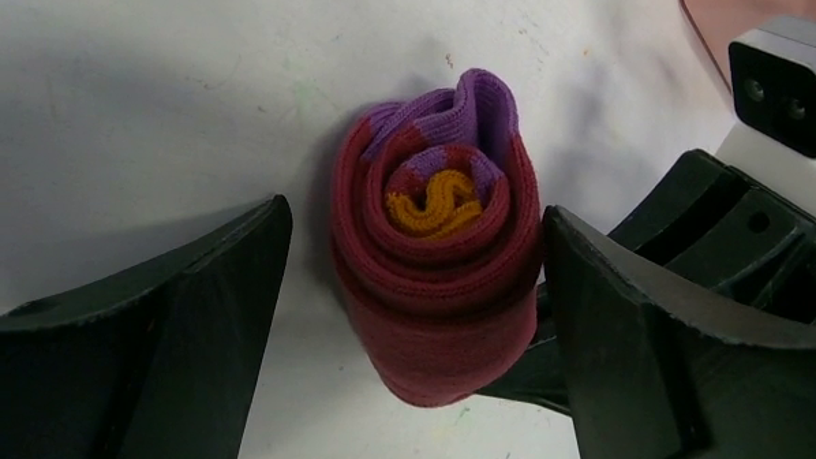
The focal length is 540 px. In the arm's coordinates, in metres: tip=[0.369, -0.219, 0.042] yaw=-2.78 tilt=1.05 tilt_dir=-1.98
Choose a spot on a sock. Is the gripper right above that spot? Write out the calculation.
Sock: pixel (434, 271)
Spot straight below the gripper: (413, 214)
Offset right in the picture: about -0.007 m, ignoring height (the point only appears right of the landing spot because of the viewpoint)
Offset up in the picture: about -0.010 m
Picture right, in the arm's axes = (cos(yaw), sin(yaw)) = (cos(-2.78), sin(-2.78)) = (-0.935, -0.354)
Picture up, in the arm's axes = (-sin(yaw), cos(yaw)) = (0.354, -0.935)
Move = offset right * picture right + offset up * picture up = -0.007 * (-0.935, -0.354) + (-0.010) * (0.354, -0.935) = (0.003, 0.012) m
New position = tip + move = (0.369, -0.219) + (0.003, 0.012) = (0.372, -0.207) m
Distance to move = sqrt(0.003^2 + 0.012^2) = 0.012 m
Lined up (within 0.02 m)? 0.012 < 0.02, so yes
